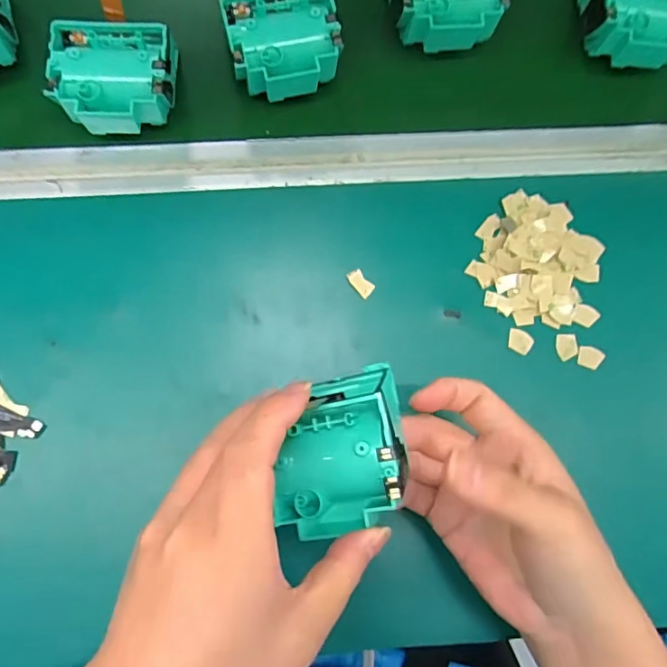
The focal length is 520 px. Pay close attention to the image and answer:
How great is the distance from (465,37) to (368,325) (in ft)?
0.690

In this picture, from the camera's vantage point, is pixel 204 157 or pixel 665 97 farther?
pixel 665 97

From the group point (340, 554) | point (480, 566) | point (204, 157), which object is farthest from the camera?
point (204, 157)

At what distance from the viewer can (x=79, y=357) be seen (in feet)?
1.060

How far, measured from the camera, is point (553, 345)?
36.0cm

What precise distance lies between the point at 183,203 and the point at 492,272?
214 mm

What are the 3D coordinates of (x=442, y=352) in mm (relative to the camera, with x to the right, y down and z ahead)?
(72, 14, 355)

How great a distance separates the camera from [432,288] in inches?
14.16

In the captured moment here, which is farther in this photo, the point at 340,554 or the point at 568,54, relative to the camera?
the point at 568,54

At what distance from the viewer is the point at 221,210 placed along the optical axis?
0.358 metres

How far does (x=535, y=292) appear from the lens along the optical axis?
36.1 centimetres

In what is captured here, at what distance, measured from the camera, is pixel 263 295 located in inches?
13.64

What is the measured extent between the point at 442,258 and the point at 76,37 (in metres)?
0.285

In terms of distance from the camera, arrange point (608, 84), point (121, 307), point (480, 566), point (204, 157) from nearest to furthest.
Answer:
point (480, 566)
point (121, 307)
point (204, 157)
point (608, 84)

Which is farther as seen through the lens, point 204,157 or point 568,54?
point 568,54

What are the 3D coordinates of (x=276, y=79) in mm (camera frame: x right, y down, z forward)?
(-38, -165, 350)

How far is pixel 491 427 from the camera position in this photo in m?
0.280

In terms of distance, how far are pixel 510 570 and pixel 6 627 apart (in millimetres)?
298

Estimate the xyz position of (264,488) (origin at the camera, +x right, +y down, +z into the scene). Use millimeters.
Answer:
(-26, 57, 188)

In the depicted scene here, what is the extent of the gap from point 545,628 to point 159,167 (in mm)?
358

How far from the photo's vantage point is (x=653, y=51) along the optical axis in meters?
0.382

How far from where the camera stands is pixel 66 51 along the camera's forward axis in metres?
0.337

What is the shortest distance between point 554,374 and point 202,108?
308 millimetres
